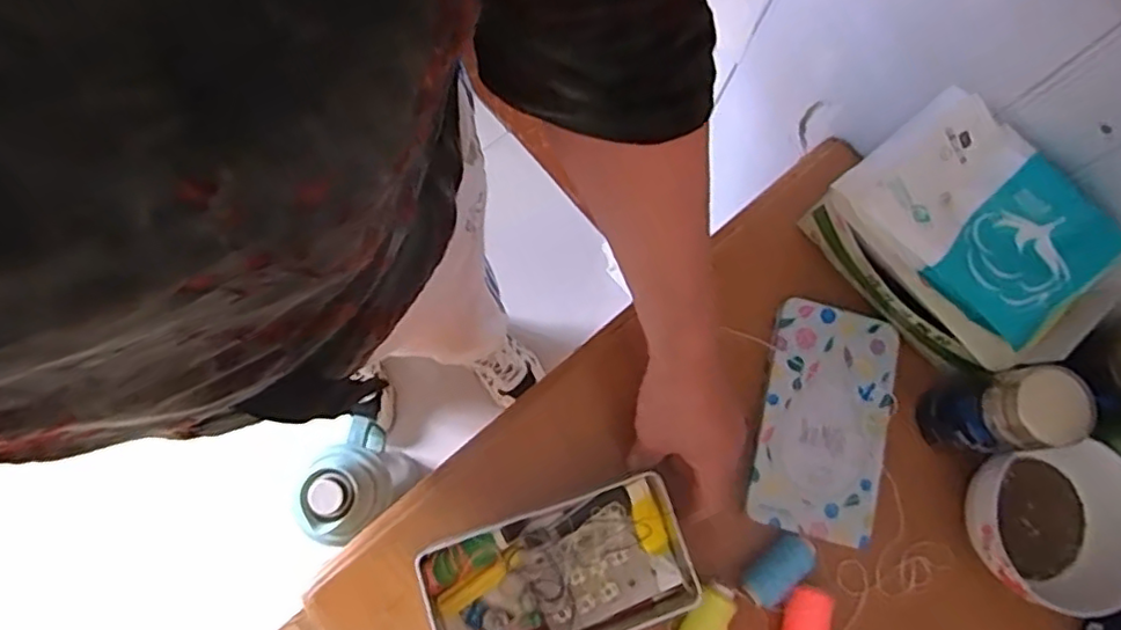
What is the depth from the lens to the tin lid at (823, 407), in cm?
49.5
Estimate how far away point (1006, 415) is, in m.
0.43
